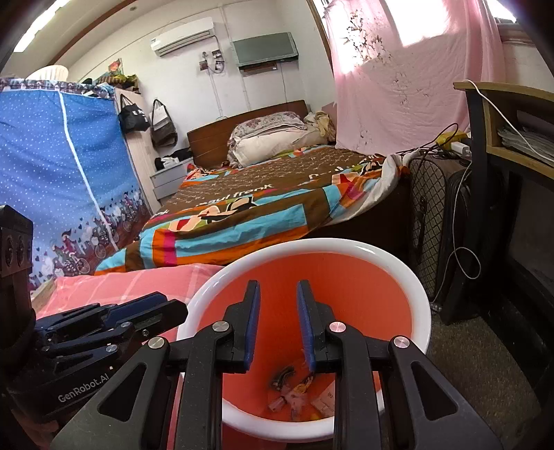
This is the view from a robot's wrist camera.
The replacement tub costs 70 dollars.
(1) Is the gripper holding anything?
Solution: No, its fingers are open with nothing between them.
(2) how far is it the point at column 138, row 283 to pixel column 293, row 324
I need it in m. Reply in plain English.
Solution: Best guess: 0.28 m.
(3) Pixel column 109, row 199 nearer to the lens than pixel column 242, row 171? True or false?
Solution: true
(4) Of the point at column 138, row 283 and pixel column 113, row 181, which sits deeper in the scene? Reply in plain English.
Solution: It's pixel column 113, row 181.
(5) How far off is pixel column 293, row 228 from whoever took this picture (m)? Reply in plain English.
Solution: Looks like 0.57 m.
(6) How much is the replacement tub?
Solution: 70 dollars
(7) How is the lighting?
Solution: The room is well lit, with bright light coming through the pink curtain at the upper right.
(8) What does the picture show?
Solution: A black gripper is over a round tub with a white rim and a reddish-orange inside, in a bedroom with a colourful bedspread, curtains and a wall-mounted air conditioner.
